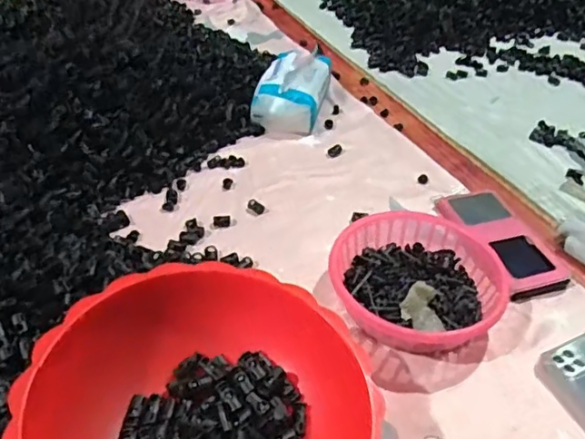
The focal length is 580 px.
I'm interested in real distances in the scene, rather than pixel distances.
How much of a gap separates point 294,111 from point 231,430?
488 mm

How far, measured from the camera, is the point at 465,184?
2.417 feet

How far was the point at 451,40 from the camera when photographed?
42.46 inches

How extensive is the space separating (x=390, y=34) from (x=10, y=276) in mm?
792

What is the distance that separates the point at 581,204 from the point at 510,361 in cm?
27.5

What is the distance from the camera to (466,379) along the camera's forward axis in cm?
51.8

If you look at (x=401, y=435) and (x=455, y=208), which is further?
(x=455, y=208)

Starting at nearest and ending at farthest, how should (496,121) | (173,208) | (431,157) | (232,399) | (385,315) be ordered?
(232,399) < (385,315) < (173,208) < (431,157) < (496,121)

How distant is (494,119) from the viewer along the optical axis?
0.88 meters

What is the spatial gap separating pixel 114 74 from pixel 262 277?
41.7cm

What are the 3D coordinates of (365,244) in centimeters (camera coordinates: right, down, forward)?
(7.9, 2.7, 62.1)

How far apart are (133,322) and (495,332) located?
337mm

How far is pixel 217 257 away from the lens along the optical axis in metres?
0.62

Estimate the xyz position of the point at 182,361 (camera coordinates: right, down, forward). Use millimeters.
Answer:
(-92, 119, 483)

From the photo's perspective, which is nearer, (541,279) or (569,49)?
(541,279)

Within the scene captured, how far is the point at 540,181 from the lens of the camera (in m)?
0.75

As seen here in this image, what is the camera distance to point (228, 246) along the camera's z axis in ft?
2.07

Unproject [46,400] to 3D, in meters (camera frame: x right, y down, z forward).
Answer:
(-0.170, 0.126, 0.399)

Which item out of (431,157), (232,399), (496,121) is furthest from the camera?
(496,121)

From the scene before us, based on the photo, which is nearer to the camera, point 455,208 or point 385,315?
point 385,315

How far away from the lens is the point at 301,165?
757 mm

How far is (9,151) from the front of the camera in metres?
0.65

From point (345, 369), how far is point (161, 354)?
152mm
